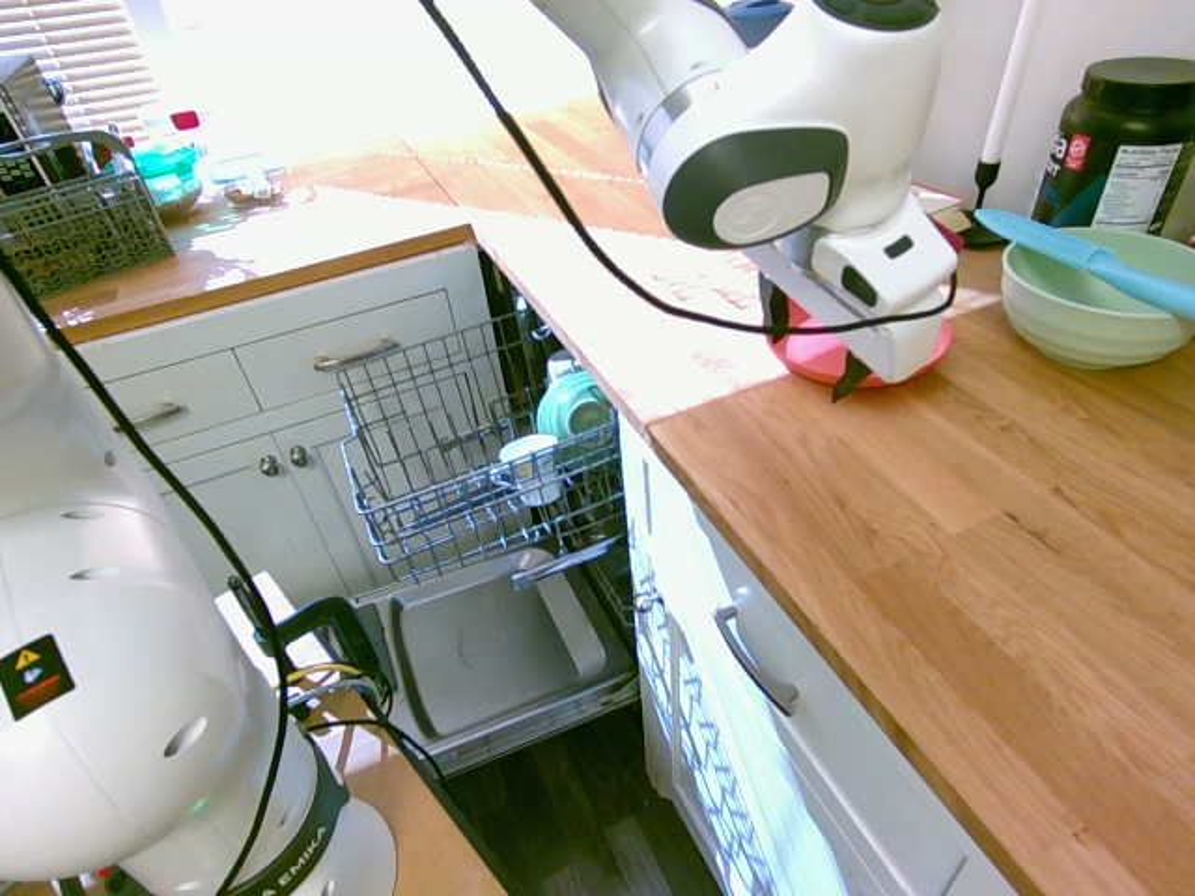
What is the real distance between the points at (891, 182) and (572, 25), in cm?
22.0
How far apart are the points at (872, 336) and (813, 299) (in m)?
0.064
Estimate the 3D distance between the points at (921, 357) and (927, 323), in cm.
3.5
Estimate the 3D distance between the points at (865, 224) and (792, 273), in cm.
11.2
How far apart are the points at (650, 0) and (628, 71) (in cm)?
4.1
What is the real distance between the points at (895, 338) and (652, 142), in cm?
21.9
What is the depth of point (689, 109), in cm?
41.7
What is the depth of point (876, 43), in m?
0.382
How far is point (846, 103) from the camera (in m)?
0.404
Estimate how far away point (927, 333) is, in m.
0.519
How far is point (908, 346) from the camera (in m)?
0.517
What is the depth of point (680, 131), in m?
0.418
